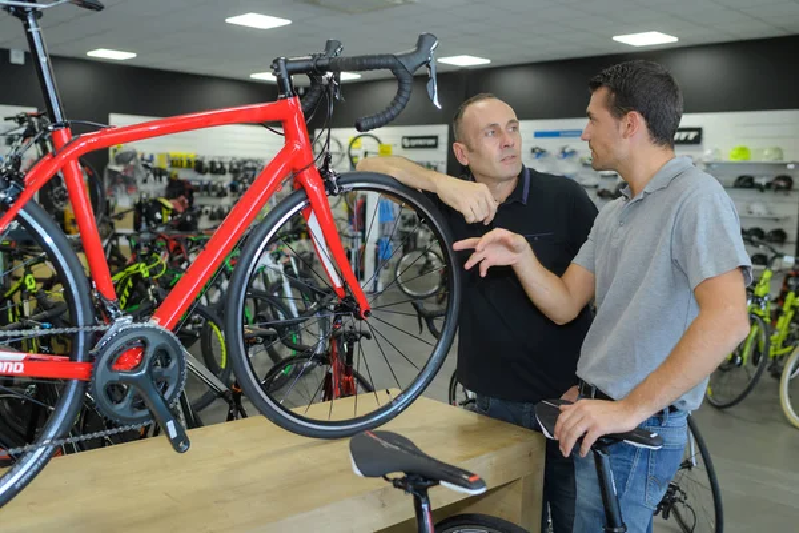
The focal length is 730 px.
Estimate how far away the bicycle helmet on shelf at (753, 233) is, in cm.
839.1
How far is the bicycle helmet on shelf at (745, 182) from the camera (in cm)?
848.4
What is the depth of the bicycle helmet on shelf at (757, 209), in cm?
843.4
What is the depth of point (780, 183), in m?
8.227
